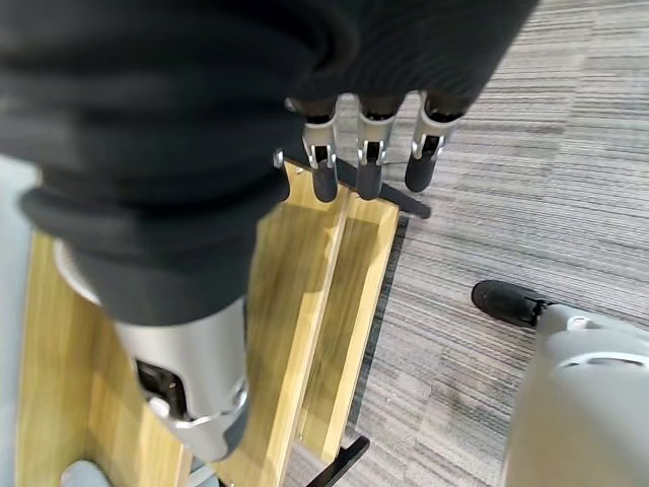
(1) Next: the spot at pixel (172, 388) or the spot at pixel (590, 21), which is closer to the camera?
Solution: the spot at pixel (172, 388)
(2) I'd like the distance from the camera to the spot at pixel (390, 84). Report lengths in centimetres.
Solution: ~7.2 cm
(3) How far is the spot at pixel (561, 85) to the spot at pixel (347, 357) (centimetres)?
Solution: ~58.8 cm
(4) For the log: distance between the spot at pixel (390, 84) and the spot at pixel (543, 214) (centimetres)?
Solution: ~59.0 cm
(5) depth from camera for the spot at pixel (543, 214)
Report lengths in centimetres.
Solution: ~53.2 cm
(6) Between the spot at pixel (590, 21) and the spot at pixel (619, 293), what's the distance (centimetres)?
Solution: ~43.2 cm
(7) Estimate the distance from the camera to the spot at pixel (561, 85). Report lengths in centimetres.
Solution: ~52.1 cm
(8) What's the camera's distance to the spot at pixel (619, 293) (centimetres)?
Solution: ~47.7 cm
